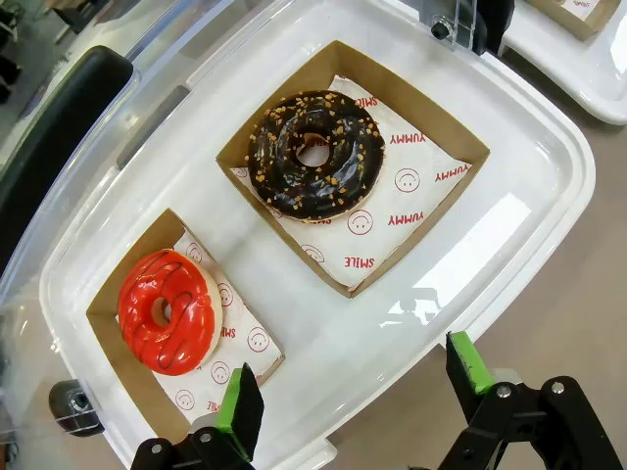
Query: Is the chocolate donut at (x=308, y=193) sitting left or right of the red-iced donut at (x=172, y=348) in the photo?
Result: right
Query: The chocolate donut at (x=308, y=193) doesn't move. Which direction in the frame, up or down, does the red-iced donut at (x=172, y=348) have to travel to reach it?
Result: up
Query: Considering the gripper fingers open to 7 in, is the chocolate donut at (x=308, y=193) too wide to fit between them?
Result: No
